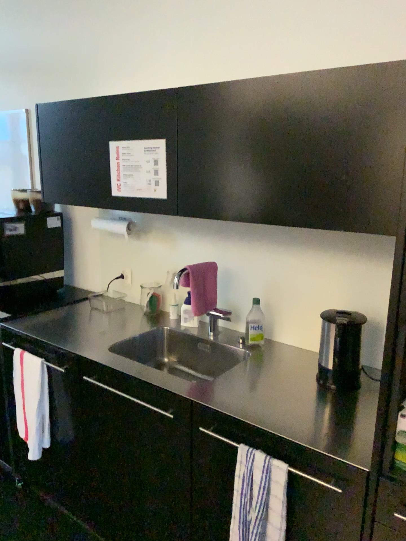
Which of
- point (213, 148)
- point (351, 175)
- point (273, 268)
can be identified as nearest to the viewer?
point (351, 175)

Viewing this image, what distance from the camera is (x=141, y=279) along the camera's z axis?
2328 millimetres

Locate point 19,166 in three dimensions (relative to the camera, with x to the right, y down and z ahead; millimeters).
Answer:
(-1132, -604, 2783)

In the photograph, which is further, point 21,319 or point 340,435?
point 21,319

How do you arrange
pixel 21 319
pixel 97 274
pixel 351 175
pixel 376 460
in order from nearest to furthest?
pixel 376 460 → pixel 351 175 → pixel 21 319 → pixel 97 274

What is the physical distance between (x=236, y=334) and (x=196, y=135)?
881mm

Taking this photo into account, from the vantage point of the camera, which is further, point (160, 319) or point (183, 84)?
point (160, 319)

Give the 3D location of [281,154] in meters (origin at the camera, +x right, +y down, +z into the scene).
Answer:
(0.24, -0.34, 1.37)

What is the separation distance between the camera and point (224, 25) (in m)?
1.80

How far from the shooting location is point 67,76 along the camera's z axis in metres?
2.41

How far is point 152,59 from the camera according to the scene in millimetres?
2047

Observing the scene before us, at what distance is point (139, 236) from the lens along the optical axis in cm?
230

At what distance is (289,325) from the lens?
1.85 metres

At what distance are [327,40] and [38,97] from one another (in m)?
1.74

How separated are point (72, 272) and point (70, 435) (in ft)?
3.45

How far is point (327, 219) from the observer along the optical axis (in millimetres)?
1318

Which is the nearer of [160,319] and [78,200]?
[78,200]

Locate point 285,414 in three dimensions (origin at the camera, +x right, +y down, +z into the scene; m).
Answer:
(0.25, 0.44, 1.33)

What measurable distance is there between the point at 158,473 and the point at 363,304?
0.95 m

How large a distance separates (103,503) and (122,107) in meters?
1.57

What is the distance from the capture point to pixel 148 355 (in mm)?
2008

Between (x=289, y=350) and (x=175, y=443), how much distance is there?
0.63m

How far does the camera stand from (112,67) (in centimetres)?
221
